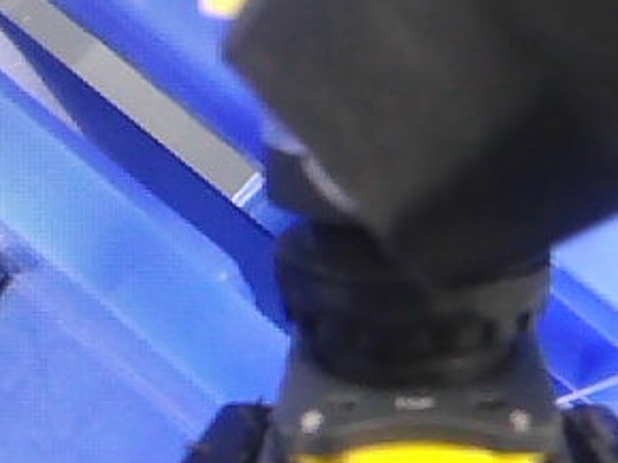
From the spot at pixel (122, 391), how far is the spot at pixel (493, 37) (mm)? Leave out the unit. 259
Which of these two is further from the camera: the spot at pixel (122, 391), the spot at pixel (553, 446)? spot at pixel (122, 391)
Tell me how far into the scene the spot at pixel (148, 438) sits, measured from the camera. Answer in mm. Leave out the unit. 315
